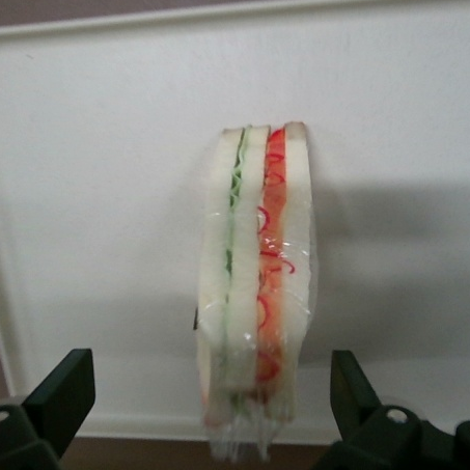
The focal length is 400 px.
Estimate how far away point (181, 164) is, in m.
0.232
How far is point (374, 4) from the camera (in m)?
0.200
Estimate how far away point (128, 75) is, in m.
0.222
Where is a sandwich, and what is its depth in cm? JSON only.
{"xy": [255, 284], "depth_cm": 15.2}
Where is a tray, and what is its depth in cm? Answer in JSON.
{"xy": [66, 129], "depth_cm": 23.4}
